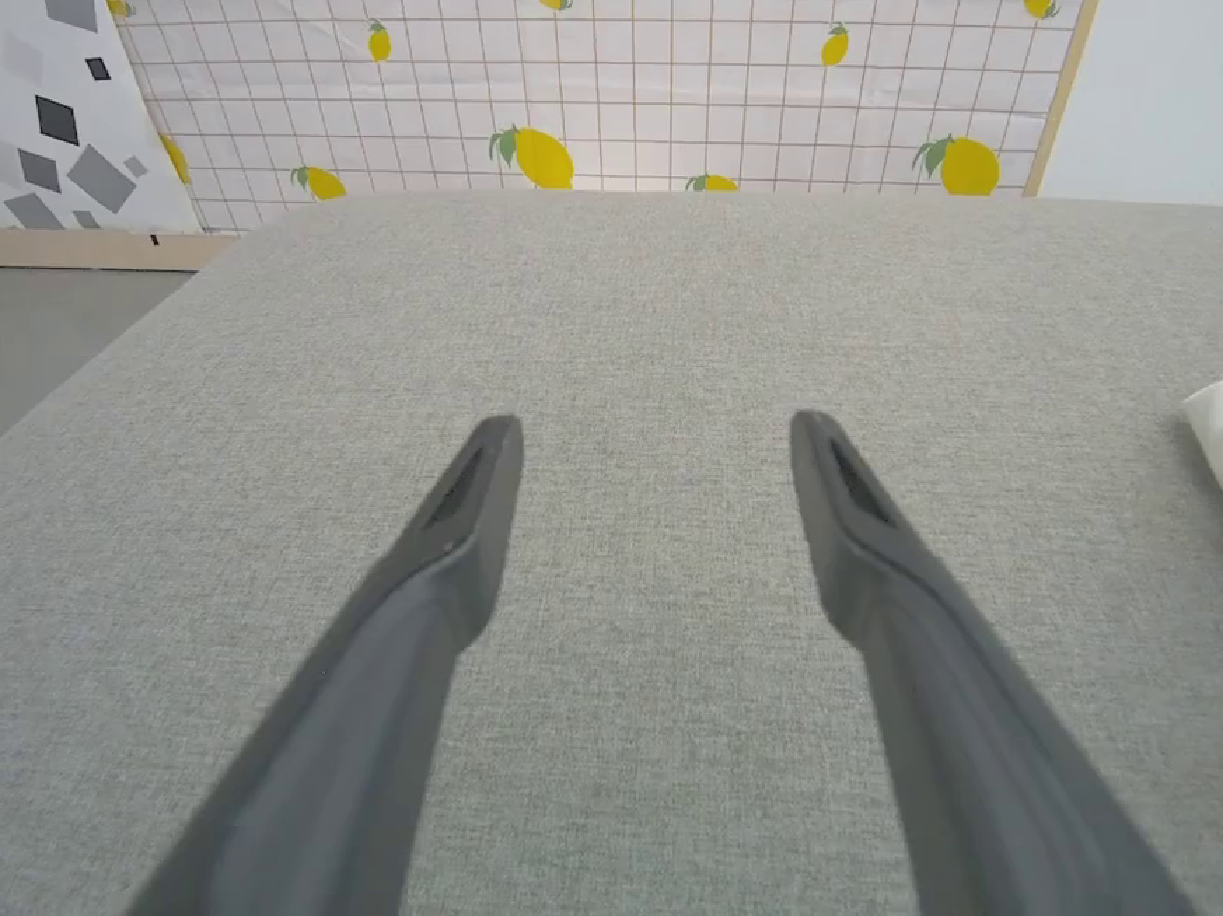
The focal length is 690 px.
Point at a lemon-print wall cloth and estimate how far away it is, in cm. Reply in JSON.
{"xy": [385, 49], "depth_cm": 90.7}
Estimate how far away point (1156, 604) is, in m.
0.201
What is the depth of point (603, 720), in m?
0.187
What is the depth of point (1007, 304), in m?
0.324
